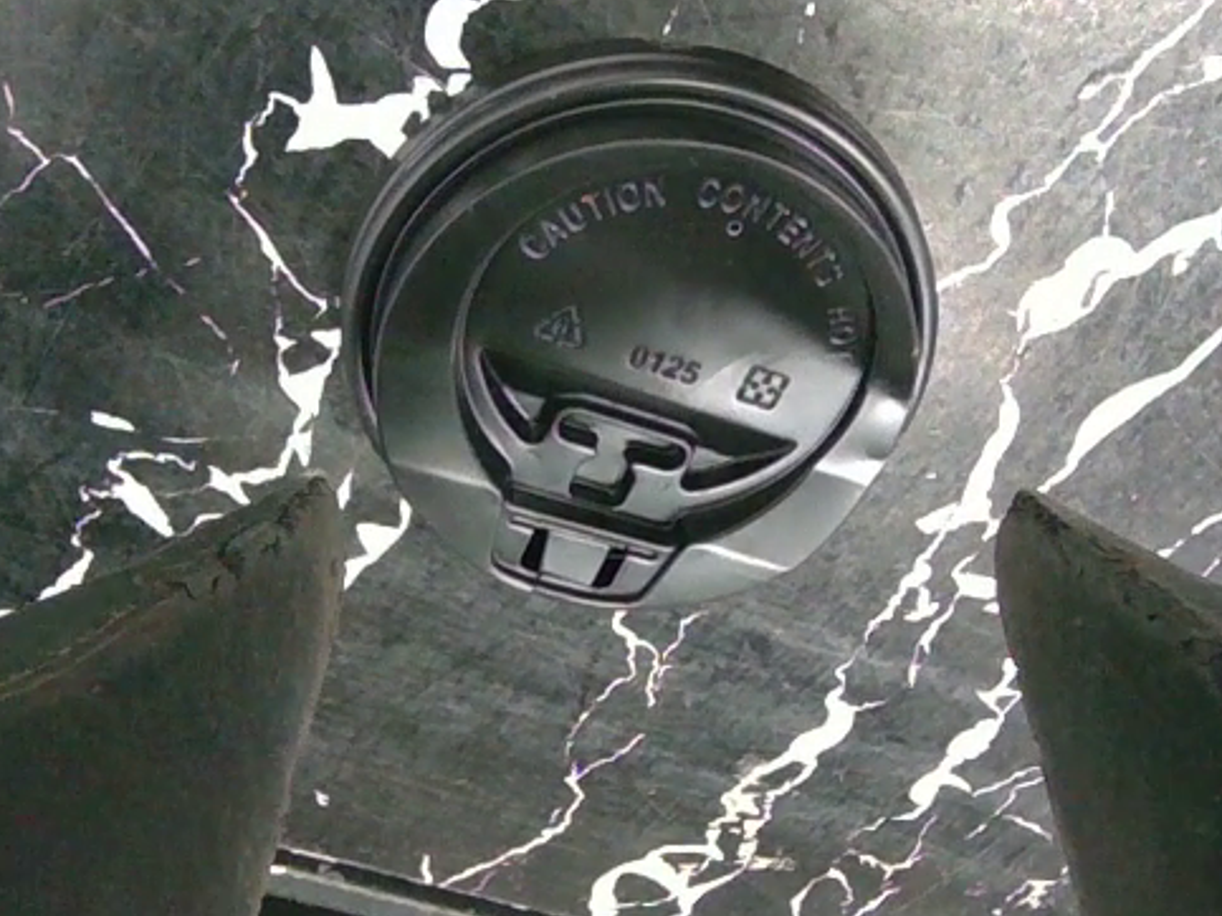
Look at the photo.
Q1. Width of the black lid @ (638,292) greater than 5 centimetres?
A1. yep

